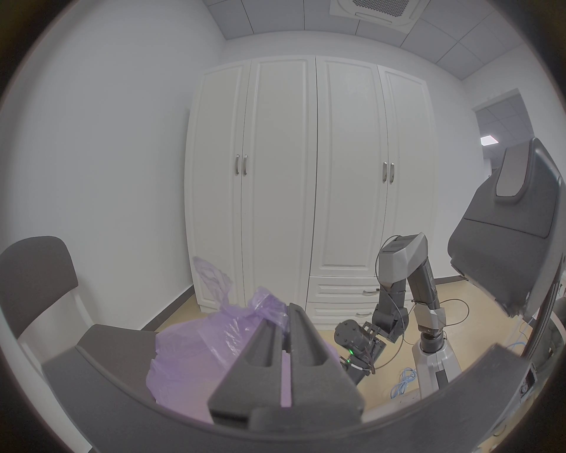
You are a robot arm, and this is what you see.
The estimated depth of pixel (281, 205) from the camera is 79.1 centimeters.
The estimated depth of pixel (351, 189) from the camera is 73.7 centimeters.
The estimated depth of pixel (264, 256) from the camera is 85.4 centimeters.
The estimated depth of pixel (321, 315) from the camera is 88.8 centimeters.
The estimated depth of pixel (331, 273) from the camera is 82.9 centimeters.
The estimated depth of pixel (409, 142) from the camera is 64.5 centimeters.
